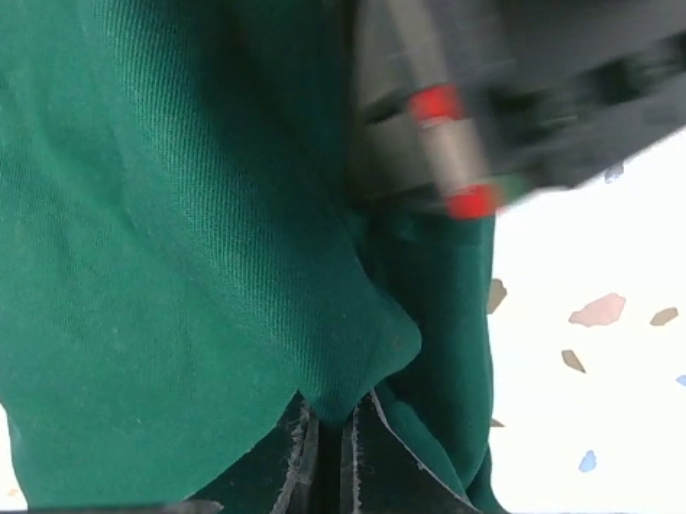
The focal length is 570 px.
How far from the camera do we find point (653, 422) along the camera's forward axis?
0.683 feet

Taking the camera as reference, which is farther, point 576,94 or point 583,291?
point 583,291

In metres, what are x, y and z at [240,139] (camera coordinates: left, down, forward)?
(0.022, -0.025, 0.125)

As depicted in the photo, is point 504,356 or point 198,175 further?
point 504,356

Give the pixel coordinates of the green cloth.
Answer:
[162, 201]

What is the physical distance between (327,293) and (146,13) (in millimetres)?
68

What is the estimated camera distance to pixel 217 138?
0.121m

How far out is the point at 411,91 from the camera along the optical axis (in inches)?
3.16

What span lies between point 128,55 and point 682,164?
169 mm

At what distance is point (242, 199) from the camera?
0.395ft

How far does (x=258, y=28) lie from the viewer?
5.38 inches

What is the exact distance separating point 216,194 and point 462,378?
0.091 metres

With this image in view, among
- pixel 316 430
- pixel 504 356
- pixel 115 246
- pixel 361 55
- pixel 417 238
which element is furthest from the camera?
pixel 504 356

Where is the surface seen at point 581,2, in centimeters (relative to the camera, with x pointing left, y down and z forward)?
(-3.1, -3.3, 7.4)

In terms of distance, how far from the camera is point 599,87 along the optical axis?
0.272ft

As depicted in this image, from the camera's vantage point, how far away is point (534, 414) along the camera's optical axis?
220 mm

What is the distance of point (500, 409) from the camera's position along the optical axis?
0.733 feet

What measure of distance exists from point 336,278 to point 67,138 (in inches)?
4.08
